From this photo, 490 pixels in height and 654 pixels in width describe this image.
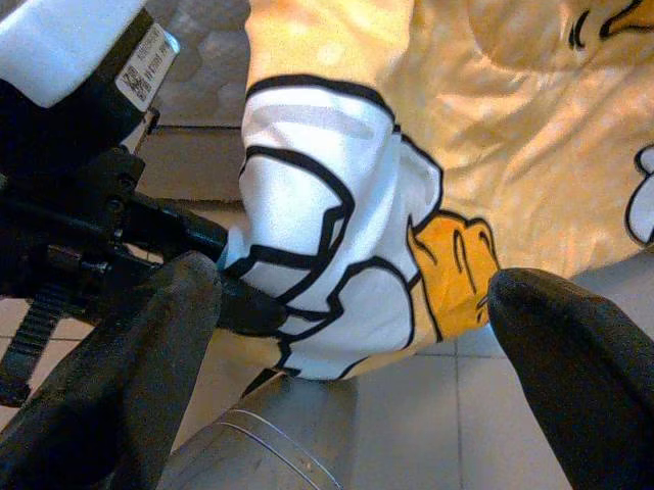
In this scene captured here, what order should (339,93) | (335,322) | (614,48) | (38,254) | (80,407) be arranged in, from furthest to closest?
(614,48), (335,322), (339,93), (38,254), (80,407)

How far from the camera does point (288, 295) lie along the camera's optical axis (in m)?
0.175

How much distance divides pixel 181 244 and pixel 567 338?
0.156 m

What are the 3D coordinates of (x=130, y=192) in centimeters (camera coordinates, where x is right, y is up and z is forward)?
(-7.7, 1.9, 16.1)

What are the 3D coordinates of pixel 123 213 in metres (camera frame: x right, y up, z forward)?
(-0.078, 0.011, 0.156)

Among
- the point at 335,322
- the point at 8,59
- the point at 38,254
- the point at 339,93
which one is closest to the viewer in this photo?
the point at 8,59

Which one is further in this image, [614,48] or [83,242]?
[614,48]

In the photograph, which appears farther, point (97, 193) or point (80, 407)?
point (97, 193)

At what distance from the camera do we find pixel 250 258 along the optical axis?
0.533 ft

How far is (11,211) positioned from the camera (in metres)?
0.123

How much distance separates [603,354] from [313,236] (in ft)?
0.368

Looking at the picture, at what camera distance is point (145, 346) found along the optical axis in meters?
0.066

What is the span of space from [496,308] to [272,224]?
0.089 metres

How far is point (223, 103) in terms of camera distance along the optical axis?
0.457 meters

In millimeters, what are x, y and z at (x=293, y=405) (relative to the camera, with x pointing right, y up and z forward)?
(-19, -88, 223)

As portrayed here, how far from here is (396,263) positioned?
216 mm

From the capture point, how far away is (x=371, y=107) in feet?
0.542

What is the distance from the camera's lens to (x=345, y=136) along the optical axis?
164mm

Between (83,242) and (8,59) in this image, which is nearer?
(8,59)

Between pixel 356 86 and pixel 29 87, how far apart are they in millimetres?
112

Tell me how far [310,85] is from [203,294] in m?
0.103

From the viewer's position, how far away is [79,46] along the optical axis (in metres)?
0.082

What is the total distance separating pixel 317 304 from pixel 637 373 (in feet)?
0.438
